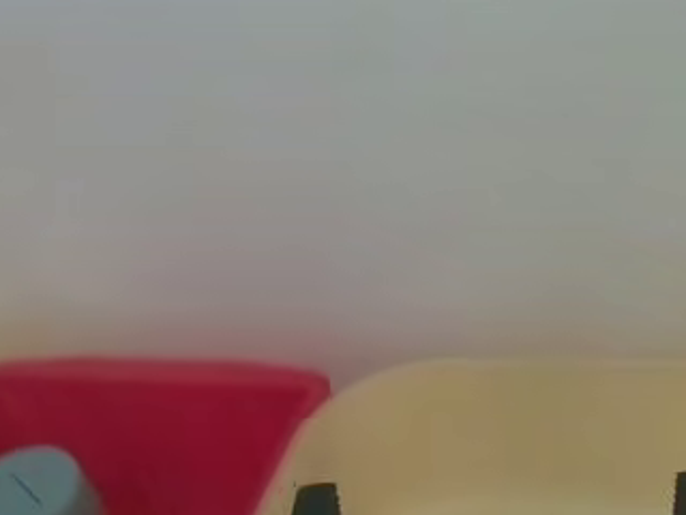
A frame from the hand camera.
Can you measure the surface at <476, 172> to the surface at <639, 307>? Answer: 3.9 inches
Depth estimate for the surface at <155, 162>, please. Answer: 16.0 inches
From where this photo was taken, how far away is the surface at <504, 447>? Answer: 14.2 inches
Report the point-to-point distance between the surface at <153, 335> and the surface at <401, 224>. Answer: 6.8 inches
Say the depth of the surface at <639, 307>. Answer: 14.3 inches
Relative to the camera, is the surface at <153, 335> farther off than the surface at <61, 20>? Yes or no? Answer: yes
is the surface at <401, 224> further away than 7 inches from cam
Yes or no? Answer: yes
